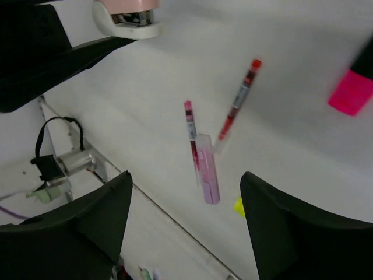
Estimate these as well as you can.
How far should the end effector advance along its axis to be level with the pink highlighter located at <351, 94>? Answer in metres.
Approximately 0.069 m
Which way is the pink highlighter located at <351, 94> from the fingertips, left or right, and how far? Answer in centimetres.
Right 13.5 cm
